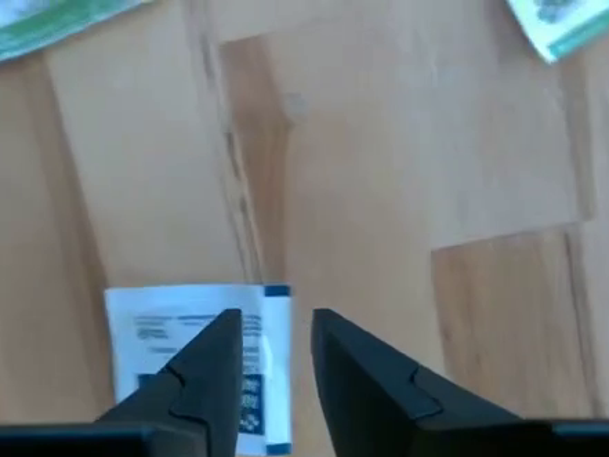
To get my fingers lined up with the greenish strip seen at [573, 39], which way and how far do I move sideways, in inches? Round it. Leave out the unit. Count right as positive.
3
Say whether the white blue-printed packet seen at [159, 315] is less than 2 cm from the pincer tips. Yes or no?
No.
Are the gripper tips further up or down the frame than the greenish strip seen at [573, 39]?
Down.
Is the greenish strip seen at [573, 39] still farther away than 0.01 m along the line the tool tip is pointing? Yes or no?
Yes.
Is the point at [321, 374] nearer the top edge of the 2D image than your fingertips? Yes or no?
No.
